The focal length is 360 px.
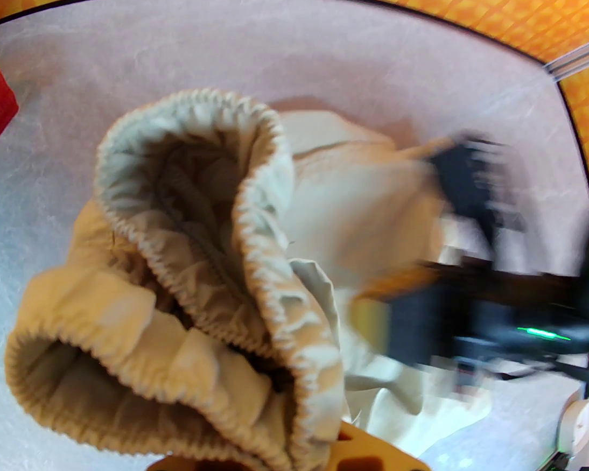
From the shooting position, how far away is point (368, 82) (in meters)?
0.340

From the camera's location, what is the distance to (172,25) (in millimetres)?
274

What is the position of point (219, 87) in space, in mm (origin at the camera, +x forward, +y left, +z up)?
(283, 62, 126)

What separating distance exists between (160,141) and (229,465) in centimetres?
7.1

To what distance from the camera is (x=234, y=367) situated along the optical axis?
61 millimetres

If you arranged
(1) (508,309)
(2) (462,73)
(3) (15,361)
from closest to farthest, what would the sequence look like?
(3) (15,361)
(1) (508,309)
(2) (462,73)

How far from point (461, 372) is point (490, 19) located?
53.0cm

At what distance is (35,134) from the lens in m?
0.223

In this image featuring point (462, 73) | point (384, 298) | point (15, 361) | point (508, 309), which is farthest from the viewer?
point (462, 73)

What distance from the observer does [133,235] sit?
0.227 feet

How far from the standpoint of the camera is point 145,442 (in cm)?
5.1

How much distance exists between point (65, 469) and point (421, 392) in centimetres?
31.4

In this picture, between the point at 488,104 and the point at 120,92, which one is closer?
the point at 120,92

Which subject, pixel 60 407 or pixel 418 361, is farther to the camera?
pixel 418 361

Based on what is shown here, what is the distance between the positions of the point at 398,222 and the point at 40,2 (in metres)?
0.416

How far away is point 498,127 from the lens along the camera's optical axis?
41.7 cm

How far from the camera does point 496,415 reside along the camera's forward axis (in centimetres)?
35.7

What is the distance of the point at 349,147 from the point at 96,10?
27.6 centimetres

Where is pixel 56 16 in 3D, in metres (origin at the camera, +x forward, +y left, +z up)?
(0.233, 0.225, 0.215)

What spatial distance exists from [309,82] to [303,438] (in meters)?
0.315

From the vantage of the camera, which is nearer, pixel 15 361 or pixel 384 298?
pixel 15 361

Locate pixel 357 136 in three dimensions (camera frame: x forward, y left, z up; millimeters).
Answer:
(298, -55, 84)

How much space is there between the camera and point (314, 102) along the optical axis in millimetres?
314
